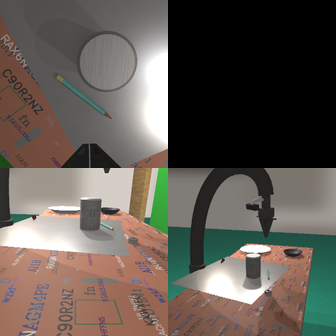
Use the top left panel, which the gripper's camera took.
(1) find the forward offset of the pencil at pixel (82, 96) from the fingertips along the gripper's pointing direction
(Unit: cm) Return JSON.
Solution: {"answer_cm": 18.5}
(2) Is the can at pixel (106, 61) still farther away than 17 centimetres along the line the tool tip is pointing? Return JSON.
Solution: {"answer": false}
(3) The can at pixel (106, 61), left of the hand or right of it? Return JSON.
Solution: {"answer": "right"}
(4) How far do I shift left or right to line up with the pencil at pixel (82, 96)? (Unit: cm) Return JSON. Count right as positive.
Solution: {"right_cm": -1.1}
